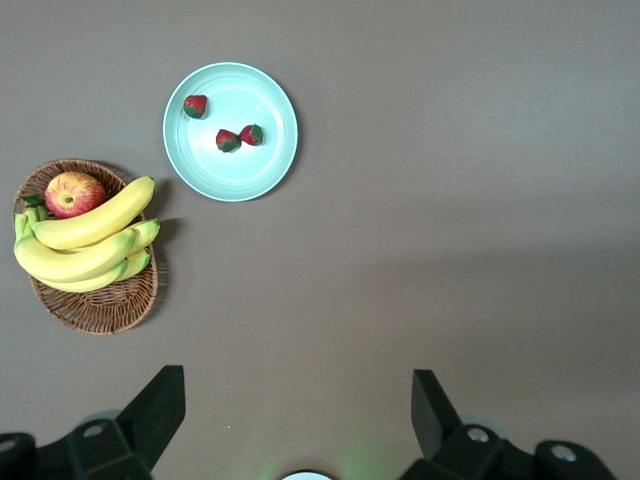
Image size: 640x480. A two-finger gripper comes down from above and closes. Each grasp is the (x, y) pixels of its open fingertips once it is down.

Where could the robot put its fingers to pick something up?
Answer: [[238, 122], [244, 154]]

